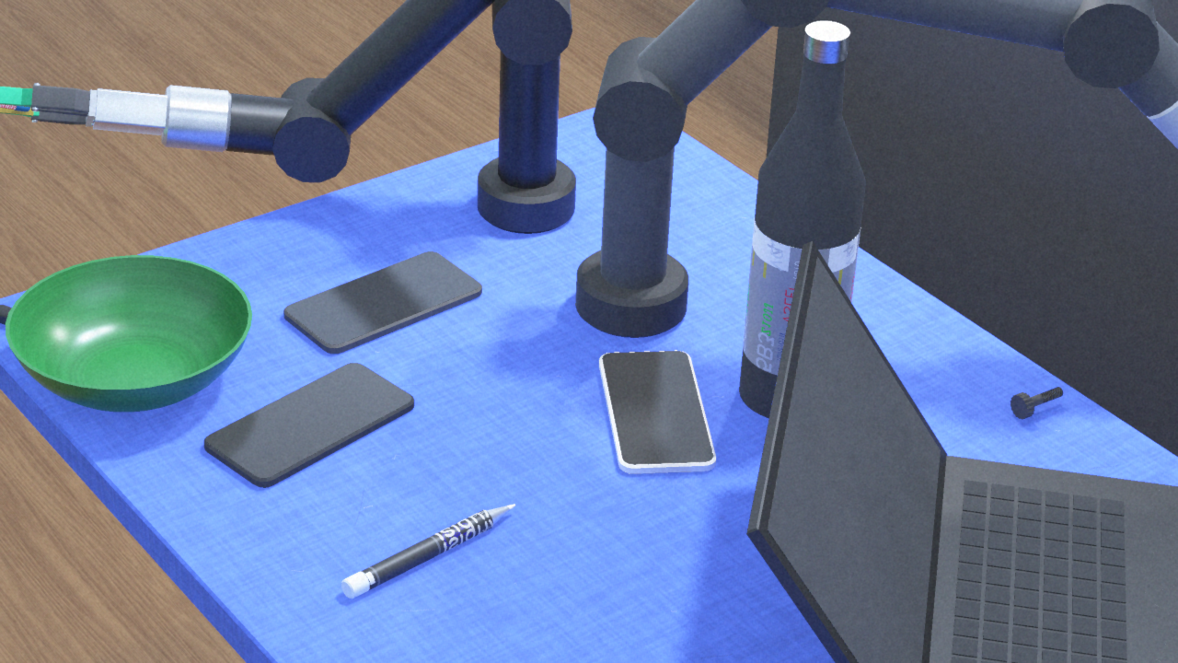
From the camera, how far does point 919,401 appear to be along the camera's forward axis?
175.8cm

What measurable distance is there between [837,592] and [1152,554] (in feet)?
0.99

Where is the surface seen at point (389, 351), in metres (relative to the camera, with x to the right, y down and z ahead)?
(-0.152, 0.015, 1.786)

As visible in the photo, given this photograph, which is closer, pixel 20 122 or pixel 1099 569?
pixel 1099 569

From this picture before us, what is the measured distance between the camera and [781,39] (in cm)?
223.8

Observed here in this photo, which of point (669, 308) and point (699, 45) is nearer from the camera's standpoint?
point (699, 45)

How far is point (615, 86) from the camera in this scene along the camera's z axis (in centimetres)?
169.9

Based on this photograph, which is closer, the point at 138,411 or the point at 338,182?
the point at 138,411

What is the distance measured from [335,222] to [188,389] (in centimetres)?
30.8

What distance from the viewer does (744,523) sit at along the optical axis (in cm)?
162.7

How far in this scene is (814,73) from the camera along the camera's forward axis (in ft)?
5.24

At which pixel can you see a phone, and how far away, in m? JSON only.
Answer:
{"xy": [308, 424], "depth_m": 1.689}

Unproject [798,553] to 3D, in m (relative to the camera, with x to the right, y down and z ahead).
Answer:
(0.123, 0.131, 1.378)

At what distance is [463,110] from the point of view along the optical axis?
352.0cm

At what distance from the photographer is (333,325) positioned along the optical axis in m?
1.80

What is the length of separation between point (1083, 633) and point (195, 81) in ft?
7.57

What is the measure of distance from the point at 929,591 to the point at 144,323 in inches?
25.08

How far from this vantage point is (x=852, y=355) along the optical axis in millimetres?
1588

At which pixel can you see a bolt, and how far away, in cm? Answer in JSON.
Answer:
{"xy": [1028, 403], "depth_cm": 173.2}
